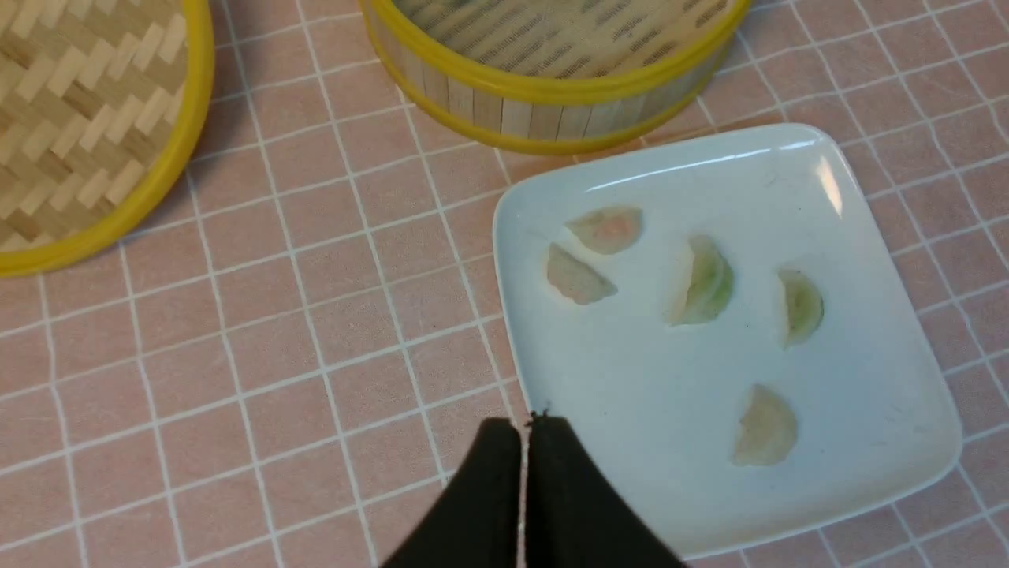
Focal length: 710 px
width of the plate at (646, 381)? 239 mm
